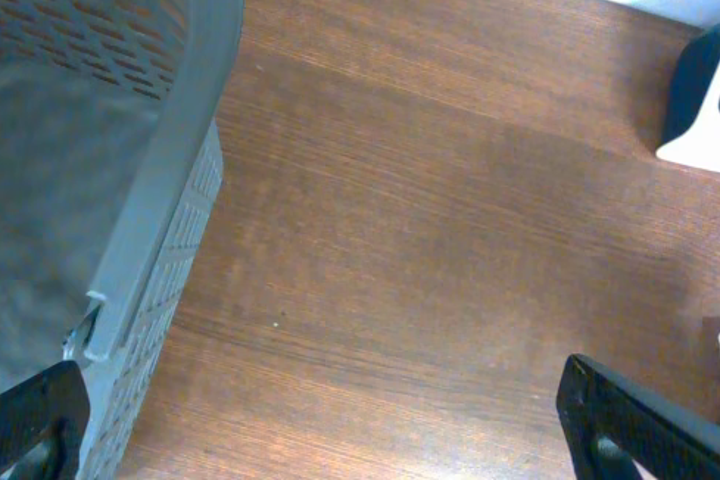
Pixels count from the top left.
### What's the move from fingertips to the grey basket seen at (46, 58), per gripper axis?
left: 24.0 cm, then up: 1.5 cm, then forward: 35.1 cm

